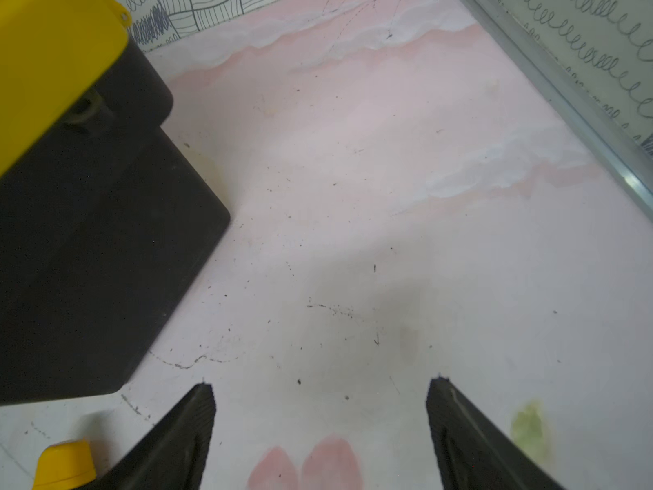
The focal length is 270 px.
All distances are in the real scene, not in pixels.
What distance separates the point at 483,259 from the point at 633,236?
0.286ft

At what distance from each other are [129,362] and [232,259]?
89 millimetres

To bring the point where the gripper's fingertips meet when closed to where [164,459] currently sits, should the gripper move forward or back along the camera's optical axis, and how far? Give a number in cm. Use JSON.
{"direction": "back", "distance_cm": 2.9}

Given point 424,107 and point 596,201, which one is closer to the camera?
point 596,201

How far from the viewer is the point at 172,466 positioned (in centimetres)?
7.1

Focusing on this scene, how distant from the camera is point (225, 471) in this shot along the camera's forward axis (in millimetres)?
159

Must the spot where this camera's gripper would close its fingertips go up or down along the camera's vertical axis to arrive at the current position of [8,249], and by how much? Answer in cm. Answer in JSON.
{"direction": "up", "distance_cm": 4.7}

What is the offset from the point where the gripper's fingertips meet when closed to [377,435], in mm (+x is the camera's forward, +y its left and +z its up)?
(58, -31, -49)

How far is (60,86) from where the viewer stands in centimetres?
9.1

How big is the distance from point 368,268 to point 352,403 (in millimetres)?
79

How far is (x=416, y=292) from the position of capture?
181 mm

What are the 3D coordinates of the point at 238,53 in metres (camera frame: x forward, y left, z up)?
(0.321, 0.106, 0.214)

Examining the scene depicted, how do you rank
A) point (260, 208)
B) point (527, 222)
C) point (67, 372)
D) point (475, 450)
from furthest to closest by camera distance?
point (260, 208), point (527, 222), point (67, 372), point (475, 450)

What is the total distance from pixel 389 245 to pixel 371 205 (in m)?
0.034

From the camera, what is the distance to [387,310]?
0.590 feet

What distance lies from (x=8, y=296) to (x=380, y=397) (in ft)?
0.575

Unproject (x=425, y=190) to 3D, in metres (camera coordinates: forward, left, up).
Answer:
(0.209, -0.074, 0.039)

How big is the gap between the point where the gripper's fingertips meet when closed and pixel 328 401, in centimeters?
7.8

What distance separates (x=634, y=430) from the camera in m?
0.139

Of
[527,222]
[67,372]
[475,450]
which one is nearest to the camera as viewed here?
[475,450]

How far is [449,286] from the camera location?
179 millimetres

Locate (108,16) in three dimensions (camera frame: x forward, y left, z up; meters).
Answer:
(0.097, 0.080, 0.078)

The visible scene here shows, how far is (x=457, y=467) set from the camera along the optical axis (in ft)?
0.270

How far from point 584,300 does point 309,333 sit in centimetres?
16.3

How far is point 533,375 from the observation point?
154 millimetres

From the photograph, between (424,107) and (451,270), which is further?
(424,107)

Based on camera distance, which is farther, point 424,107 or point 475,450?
point 424,107
